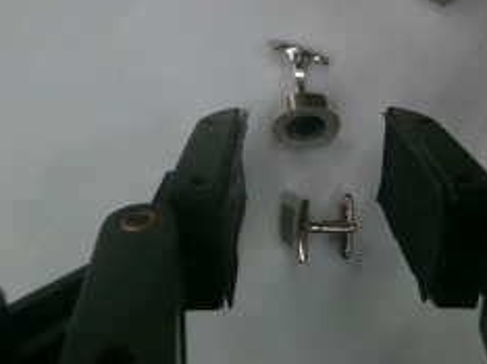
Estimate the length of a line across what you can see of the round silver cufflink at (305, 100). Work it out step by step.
Actual span ≈ 2.8 cm
Endpoints: (303, 49), (307, 149)
Span in the image = √((307 - 303)² + (149 - 49)²) = 100 px
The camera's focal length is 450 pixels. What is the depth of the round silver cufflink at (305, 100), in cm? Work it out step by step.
Depth = focal length × actual span / span in the image = 450 × 2.8 / 100 = 12.6 cm
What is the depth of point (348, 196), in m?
0.126
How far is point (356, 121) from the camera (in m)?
0.129
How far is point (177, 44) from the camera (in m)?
0.128
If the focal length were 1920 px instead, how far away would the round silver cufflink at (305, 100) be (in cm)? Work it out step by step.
Depth = focal length × actual span / span in the image = 1920 × 2.8 / 100 = 53.8 cm
